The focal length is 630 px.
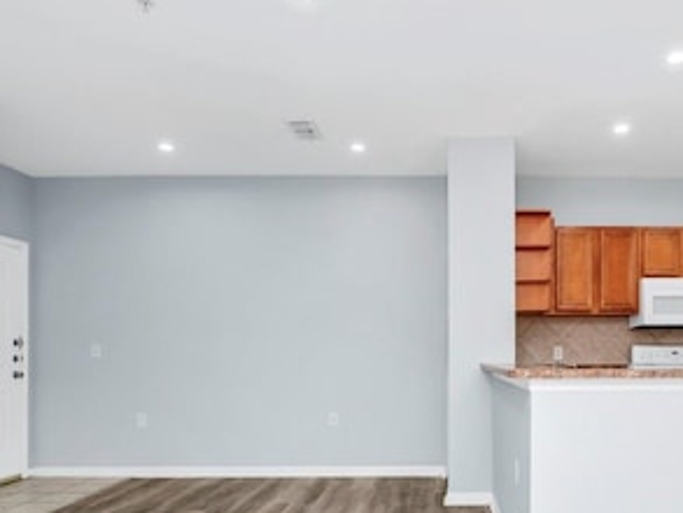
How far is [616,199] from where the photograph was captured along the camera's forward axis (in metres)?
5.75

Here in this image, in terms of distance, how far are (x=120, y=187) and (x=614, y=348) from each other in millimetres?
4868

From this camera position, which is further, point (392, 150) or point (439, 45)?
point (392, 150)

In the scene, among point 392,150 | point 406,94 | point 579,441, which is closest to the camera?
point 579,441

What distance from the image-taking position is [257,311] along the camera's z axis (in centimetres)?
602

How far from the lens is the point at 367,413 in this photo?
569cm

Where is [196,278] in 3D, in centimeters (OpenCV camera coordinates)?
(-128, 25, 616)

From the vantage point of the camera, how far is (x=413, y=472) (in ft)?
18.1

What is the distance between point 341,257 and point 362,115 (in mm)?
1756

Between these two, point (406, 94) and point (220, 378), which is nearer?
point (406, 94)

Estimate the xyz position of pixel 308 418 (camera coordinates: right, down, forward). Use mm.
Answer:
(-276, 1517, 5784)

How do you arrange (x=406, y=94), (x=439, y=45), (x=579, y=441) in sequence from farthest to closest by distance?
(x=406, y=94) → (x=439, y=45) → (x=579, y=441)

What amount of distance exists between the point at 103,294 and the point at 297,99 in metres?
3.09

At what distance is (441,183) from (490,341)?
1869 millimetres

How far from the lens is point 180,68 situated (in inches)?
157

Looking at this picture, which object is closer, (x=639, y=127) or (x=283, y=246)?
(x=639, y=127)

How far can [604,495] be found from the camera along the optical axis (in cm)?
256

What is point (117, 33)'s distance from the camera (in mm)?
3616

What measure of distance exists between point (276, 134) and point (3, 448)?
3.70 m

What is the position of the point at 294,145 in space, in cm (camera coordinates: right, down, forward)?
(-31, -83, 524)

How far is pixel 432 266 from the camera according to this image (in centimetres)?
577

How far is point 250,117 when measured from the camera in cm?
469

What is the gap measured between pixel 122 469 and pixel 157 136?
3034 mm
